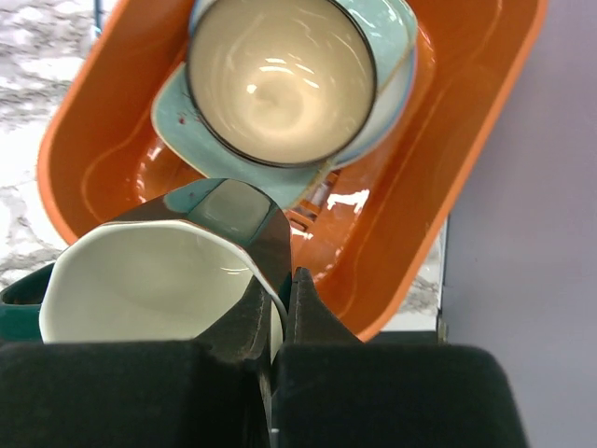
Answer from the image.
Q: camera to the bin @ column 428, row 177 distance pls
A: 12.7 inches
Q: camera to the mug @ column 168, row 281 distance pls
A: 6.2 inches
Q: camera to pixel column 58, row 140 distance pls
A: 9.6 inches
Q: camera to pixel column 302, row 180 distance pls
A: 11.3 inches
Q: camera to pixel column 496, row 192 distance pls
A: 16.6 inches
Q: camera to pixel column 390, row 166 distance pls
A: 16.2 inches
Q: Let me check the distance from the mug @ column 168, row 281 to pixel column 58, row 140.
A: 6.2 inches
